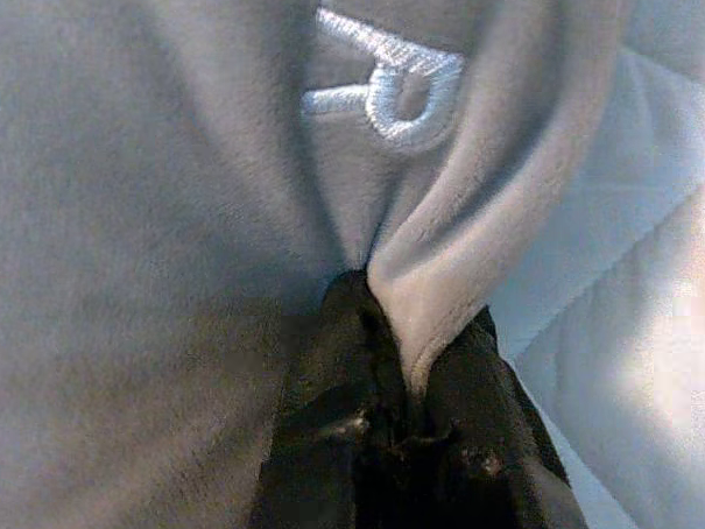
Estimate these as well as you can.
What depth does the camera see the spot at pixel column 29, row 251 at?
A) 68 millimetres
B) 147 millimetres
A)
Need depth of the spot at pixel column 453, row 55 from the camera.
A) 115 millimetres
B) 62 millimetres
B)
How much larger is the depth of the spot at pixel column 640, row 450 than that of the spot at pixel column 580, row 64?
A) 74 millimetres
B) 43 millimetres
B)
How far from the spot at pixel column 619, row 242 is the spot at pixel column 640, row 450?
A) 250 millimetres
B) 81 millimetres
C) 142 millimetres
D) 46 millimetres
D)
